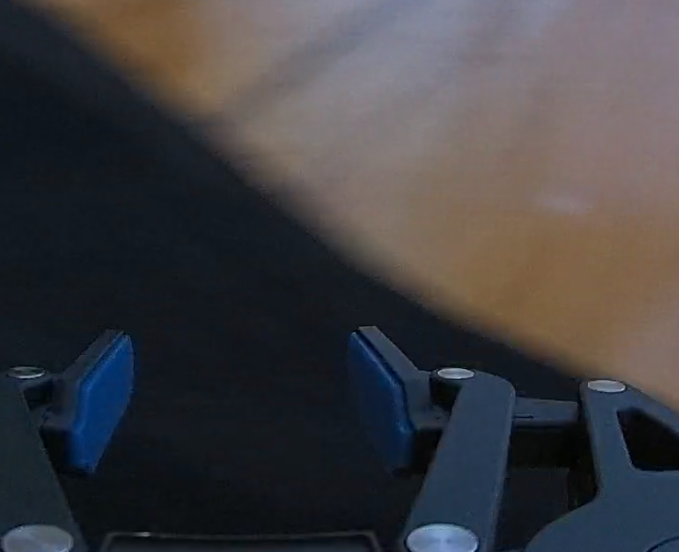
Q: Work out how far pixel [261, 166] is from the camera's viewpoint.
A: Approximately 39.3 centimeters.
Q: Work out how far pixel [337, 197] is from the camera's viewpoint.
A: Approximately 39.3 centimeters.
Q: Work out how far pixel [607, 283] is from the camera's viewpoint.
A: Approximately 38.1 centimeters.
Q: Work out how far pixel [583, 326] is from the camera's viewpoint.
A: Approximately 35.9 centimeters.
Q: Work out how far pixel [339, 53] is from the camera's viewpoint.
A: Approximately 48.5 centimeters.
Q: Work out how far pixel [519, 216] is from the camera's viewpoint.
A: Approximately 40.3 centimeters.
